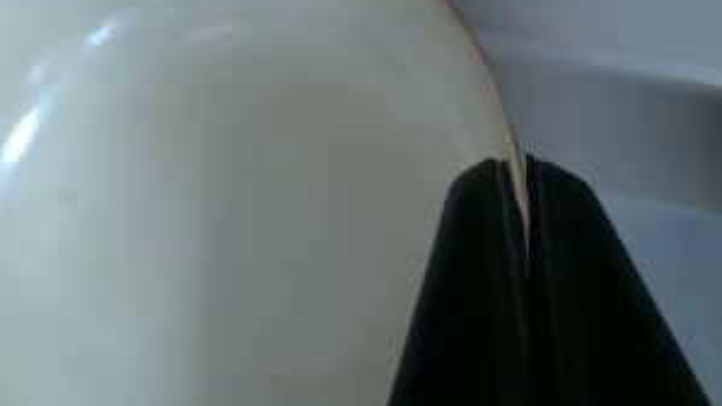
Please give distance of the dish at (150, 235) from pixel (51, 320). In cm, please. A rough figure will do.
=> 3
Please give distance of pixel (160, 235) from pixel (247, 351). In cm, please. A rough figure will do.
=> 3
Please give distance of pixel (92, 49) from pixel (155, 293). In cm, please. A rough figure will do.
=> 5
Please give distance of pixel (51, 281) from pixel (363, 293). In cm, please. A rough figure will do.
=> 7
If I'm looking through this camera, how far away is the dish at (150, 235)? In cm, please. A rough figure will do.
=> 18
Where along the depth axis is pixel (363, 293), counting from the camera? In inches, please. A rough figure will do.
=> 6
